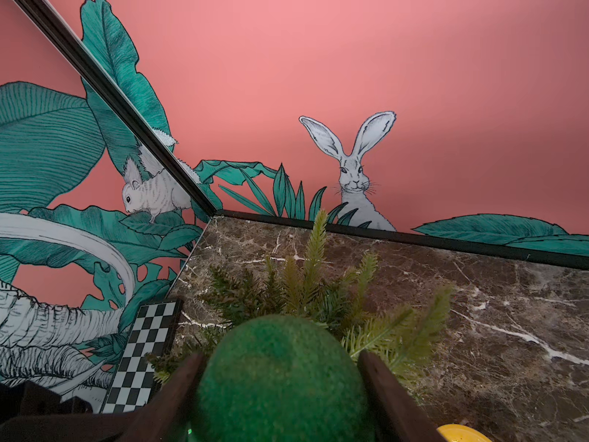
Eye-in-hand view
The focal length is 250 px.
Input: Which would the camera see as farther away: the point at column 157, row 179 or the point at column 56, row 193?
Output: point at column 157, row 179
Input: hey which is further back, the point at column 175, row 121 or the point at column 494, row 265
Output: point at column 175, row 121
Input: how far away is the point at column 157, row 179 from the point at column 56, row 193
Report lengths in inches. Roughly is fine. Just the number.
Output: 10
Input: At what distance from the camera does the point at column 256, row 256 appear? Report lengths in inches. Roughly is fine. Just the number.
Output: 27
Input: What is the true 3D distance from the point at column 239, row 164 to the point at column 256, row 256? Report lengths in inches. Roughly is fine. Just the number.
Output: 9
